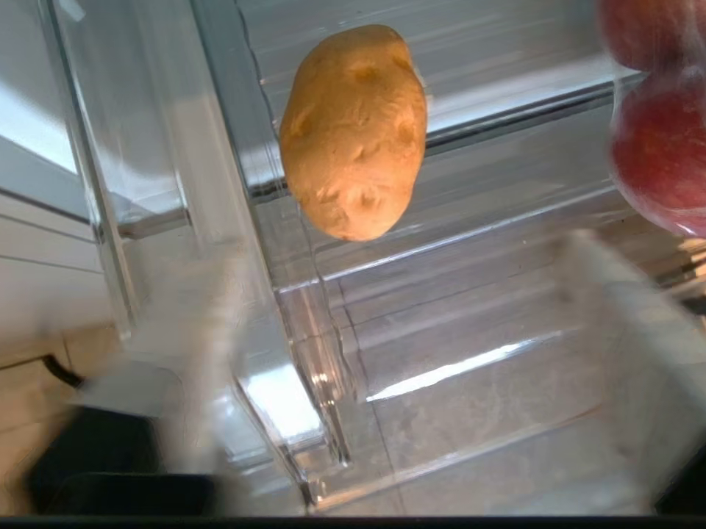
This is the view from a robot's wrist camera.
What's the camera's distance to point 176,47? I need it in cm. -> About 19.2 centimetres.
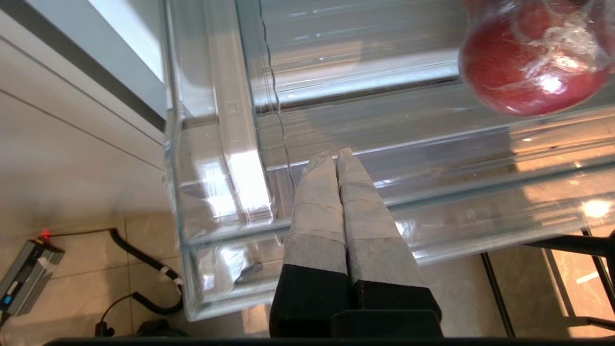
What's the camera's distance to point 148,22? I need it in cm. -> About 20.6 centimetres.
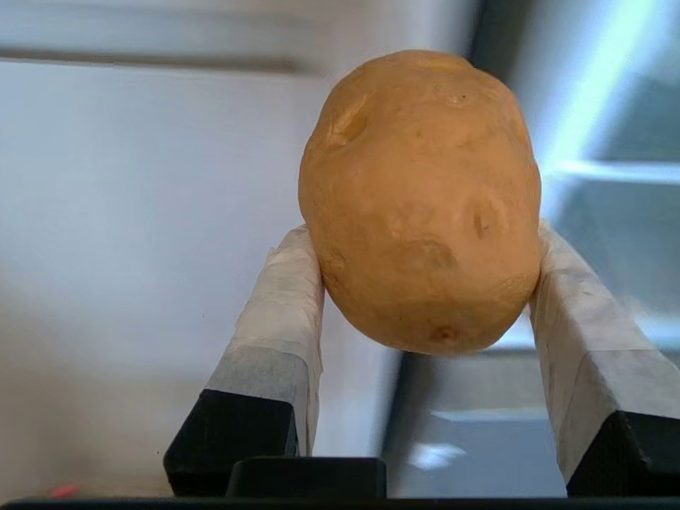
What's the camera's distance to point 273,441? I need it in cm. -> About 6.6 centimetres.
